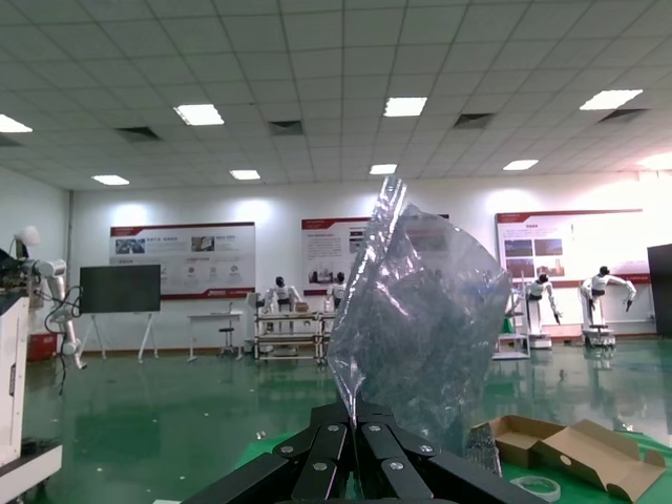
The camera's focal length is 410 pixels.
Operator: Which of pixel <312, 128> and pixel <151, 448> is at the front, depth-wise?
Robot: Pixel <151, 448>.
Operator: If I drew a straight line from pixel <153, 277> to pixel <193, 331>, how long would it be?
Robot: 1.48 metres.
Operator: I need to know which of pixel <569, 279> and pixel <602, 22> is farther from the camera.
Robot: Pixel <569, 279>.
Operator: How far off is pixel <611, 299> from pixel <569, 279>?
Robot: 0.84 metres.
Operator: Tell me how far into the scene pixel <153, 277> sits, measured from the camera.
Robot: 7.51 metres.
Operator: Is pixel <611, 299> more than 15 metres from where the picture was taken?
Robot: No.
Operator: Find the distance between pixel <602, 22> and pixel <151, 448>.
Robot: 5.79 metres.
